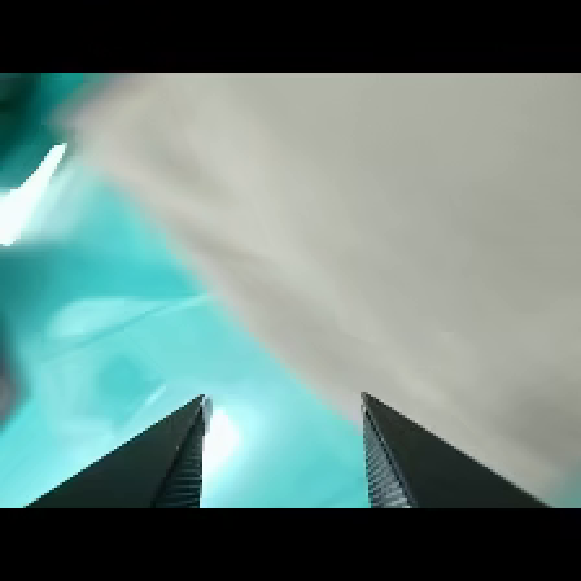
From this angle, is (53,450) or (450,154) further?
(53,450)

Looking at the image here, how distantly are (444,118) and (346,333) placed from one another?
0.11 meters

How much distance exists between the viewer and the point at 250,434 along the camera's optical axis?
35.5cm

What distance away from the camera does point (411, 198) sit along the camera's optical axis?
0.27m

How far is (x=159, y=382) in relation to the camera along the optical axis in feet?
1.30

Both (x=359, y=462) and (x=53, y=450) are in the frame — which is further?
(x=53, y=450)

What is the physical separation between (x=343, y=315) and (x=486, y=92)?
0.12 metres

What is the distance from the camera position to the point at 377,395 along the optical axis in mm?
295

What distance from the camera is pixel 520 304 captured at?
0.25 metres

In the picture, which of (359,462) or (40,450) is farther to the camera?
(40,450)

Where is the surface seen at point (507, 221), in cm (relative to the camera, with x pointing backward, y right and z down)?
(-24.5, 10.5, -4.2)

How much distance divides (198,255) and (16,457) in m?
0.28

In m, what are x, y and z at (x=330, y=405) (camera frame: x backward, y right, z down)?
(-0.314, 0.041, 0.044)

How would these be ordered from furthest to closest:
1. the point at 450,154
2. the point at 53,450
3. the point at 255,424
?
the point at 53,450 → the point at 255,424 → the point at 450,154

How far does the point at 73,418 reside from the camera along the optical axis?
46.1 cm

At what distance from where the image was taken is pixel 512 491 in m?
0.11

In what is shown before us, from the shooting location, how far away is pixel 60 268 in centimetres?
44.0

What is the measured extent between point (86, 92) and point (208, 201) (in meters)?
0.13

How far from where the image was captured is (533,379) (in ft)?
0.81

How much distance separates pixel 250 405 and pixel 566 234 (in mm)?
190

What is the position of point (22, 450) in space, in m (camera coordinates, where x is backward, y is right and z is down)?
(-0.511, -0.197, 0.109)

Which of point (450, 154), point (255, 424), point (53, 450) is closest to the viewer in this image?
point (450, 154)

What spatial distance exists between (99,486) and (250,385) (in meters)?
0.24
